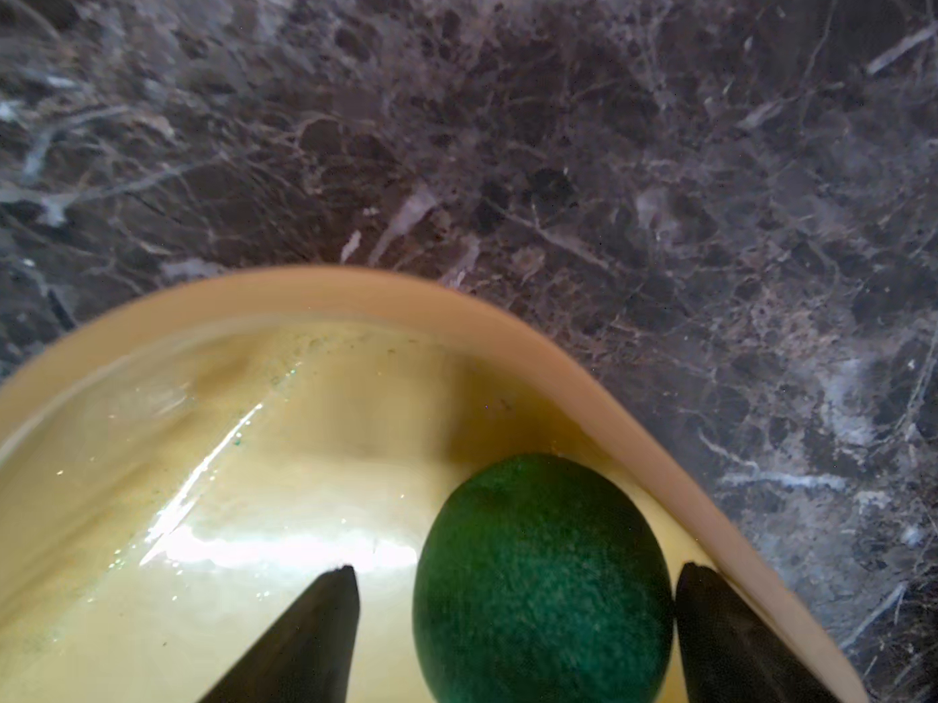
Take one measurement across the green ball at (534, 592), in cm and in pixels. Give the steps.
Real size ≈ 5.1 cm
Edge pixels: (414, 592), (670, 592)
Size in pixels = 670 - 414 = 256 px
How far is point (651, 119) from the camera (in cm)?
11.8
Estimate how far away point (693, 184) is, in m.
0.124
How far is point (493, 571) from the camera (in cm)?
8.3
